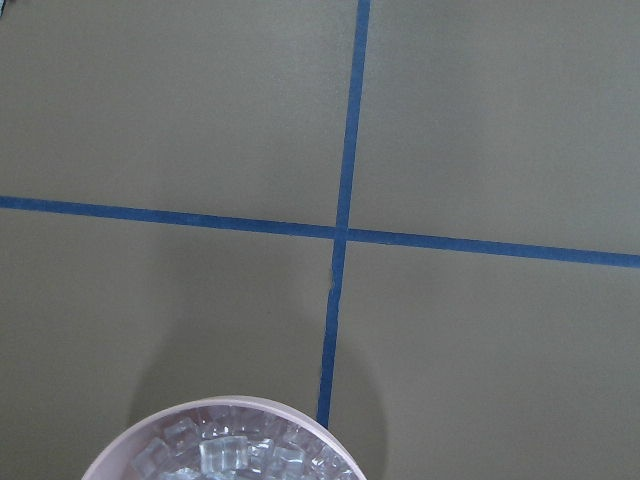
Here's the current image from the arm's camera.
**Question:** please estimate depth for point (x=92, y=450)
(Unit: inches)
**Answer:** 14.6 inches

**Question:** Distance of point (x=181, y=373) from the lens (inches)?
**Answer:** 14.7 inches

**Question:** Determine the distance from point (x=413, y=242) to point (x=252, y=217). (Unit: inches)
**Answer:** 5.2 inches

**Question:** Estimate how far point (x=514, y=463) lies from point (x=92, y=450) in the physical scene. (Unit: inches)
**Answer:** 13.2 inches

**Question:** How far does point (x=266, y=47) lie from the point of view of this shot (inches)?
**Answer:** 15.2 inches

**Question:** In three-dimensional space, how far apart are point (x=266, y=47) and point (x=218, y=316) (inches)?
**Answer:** 8.9 inches

